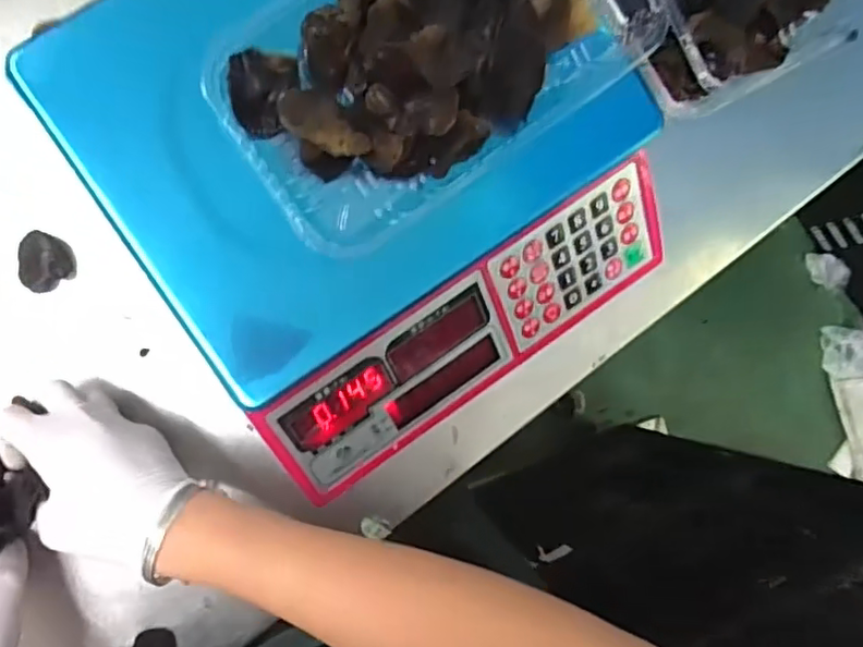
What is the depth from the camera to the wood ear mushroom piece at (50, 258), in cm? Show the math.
Edges: (43, 231), (43, 293)
Physical size parallel to the image plane ≈ 4.1 cm
Size in pixels = 293 - 231 = 62 px
Focal length ≈ 650 px
Distance from the camera = focal length * physical size / size in pixels = 650 * 4.1 / 62 = 43.0 cm
